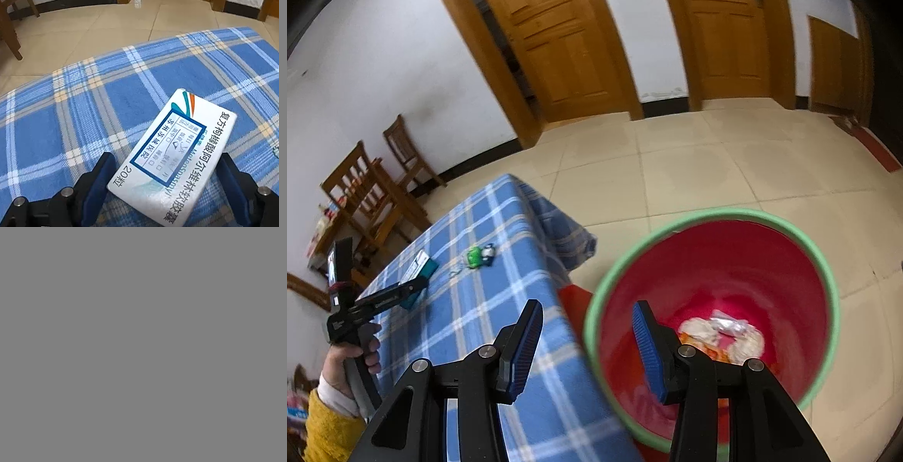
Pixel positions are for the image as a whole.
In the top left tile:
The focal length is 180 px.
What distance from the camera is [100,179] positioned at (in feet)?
0.318

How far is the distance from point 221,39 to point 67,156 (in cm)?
21.7

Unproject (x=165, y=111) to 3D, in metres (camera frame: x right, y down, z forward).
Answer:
(0.018, -0.001, 0.122)

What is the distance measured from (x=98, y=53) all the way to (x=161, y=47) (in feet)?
3.247

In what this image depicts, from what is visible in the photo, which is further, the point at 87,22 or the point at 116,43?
the point at 87,22

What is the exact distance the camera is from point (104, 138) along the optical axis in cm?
14.0

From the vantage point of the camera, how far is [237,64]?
0.174 metres

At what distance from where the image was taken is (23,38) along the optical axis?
1.386m

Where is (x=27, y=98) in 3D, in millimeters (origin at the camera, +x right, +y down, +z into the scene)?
(-124, -15, 172)

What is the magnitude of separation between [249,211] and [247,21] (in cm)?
172.9

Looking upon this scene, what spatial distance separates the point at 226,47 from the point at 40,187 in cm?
24.0

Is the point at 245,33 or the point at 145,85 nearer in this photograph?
the point at 145,85

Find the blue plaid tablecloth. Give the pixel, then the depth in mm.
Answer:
[58,126], 150 mm

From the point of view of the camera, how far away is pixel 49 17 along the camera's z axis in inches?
60.44

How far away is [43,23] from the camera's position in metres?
1.486

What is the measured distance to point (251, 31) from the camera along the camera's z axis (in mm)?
213

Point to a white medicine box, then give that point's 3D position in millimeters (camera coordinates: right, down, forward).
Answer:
[174,161], at (20, 28, 102)

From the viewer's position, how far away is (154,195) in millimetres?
94

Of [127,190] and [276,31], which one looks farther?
[276,31]
